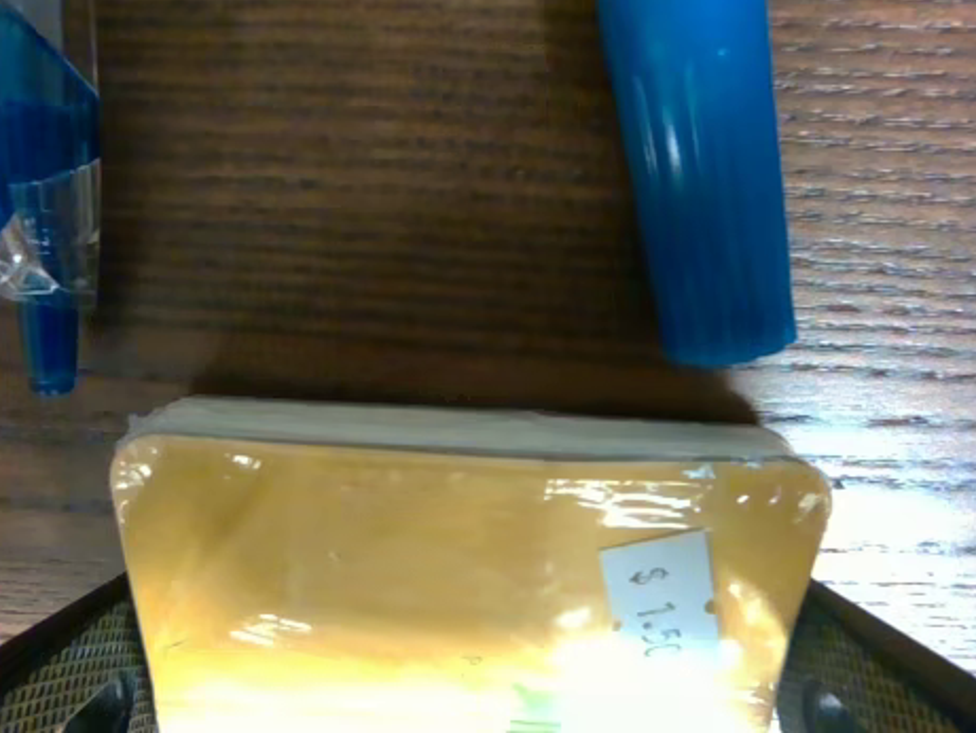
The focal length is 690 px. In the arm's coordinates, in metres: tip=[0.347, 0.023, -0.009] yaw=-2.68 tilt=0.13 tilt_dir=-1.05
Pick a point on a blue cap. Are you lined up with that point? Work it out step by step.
Blue cap: at (680, 15)
Going straight down, the gripper lands at: (468, 602)
Error right in the image ≈ 0.018 m
Error up in the image ≈ 0.072 m
Image right, in the arm's axes = (cos(yaw), sin(yaw)) = (cos(-2.68), sin(-2.68)) = (-0.895, -0.445)
Image up, in the arm's axes = (-sin(yaw), cos(yaw)) = (0.445, -0.895)
Move = error right · image right + error up · image up = 0.018 · (-0.895, -0.445) + 0.072 · (0.445, -0.895) = (0.016, -0.072) m
Goal = tip + move = (0.347, 0.023) + (0.016, -0.072) = (0.363, -0.049) m
Distance to move = √(0.016² + (-0.072)²) = 0.074 m
Lined up (within 0.02 m)? 0.074 ≥ 0.02, so no
